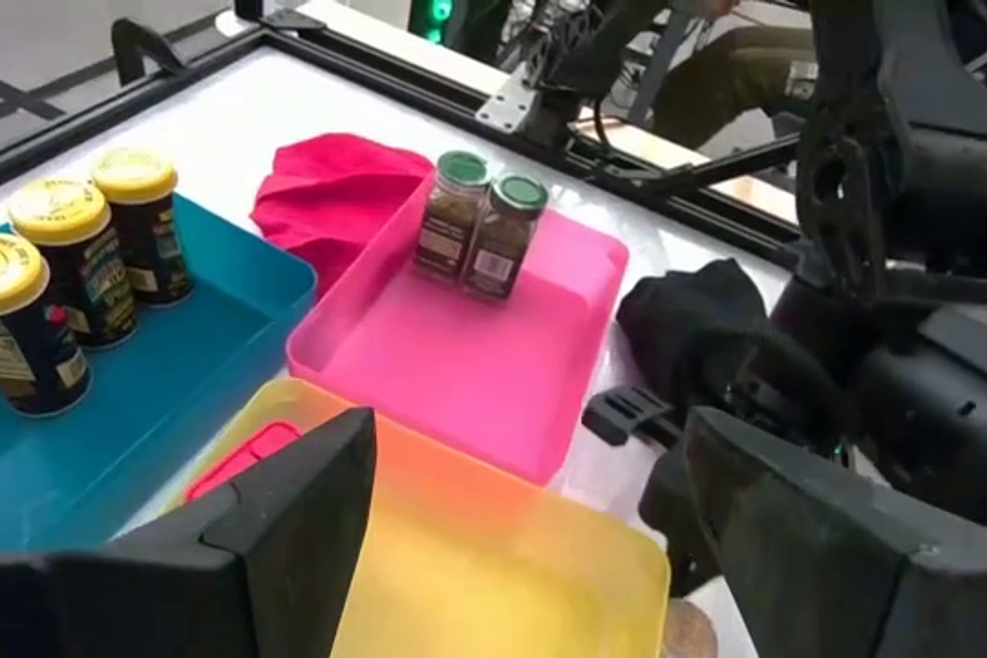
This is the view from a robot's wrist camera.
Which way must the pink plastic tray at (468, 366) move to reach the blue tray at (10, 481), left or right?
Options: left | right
left
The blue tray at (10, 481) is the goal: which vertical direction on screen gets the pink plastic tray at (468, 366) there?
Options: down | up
down
